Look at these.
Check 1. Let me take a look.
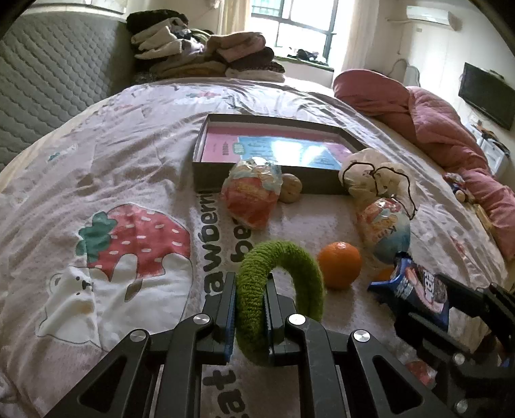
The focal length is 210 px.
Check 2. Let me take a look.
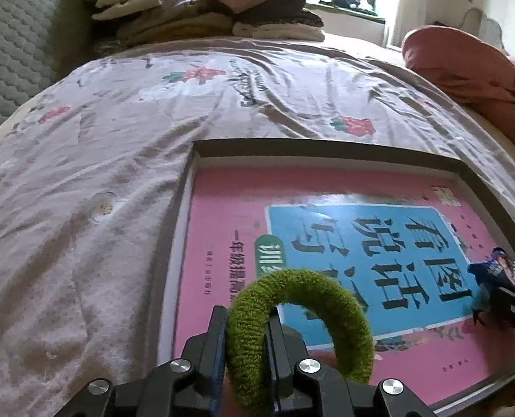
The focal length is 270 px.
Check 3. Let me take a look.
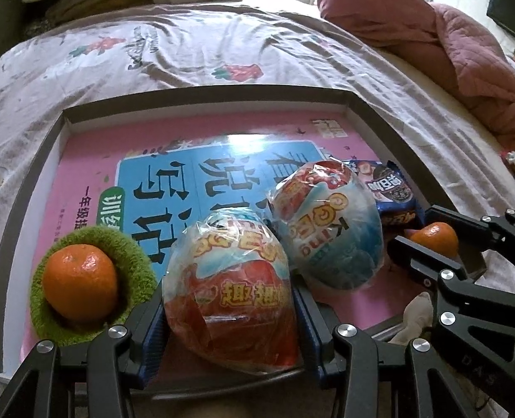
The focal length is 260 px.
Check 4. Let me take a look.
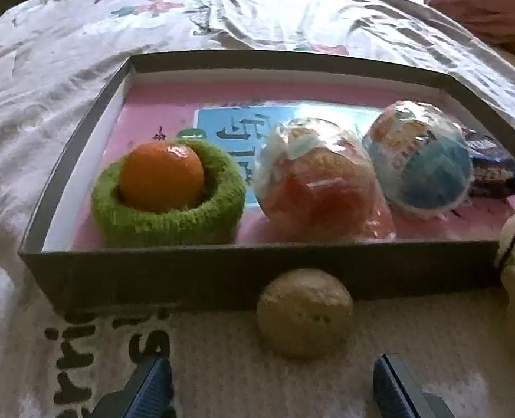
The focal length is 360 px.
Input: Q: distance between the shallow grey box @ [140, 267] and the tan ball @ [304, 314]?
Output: 58 millimetres
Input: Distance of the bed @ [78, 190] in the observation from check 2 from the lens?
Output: 209 millimetres
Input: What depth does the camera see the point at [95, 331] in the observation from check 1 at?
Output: 98 millimetres
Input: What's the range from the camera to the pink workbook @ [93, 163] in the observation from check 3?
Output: 175 millimetres
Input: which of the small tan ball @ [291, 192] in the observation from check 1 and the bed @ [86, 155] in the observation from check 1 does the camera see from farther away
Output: the bed
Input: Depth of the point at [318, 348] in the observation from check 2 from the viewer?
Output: 125 millimetres
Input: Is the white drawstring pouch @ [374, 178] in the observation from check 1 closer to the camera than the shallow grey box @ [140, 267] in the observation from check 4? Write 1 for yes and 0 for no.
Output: 0
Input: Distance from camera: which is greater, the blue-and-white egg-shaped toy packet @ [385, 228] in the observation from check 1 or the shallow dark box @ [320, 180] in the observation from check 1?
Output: the shallow dark box
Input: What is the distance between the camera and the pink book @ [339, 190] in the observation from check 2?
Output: 226 millimetres
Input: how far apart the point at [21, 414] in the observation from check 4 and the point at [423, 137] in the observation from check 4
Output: 205 millimetres
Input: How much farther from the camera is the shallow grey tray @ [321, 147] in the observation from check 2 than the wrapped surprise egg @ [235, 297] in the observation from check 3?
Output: 161 millimetres
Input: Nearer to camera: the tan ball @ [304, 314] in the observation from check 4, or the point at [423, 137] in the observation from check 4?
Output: the tan ball @ [304, 314] in the observation from check 4
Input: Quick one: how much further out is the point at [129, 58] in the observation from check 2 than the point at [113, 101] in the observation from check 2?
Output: 218 millimetres
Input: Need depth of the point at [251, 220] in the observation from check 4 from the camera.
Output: 171 millimetres
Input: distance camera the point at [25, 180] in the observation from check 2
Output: 224 millimetres
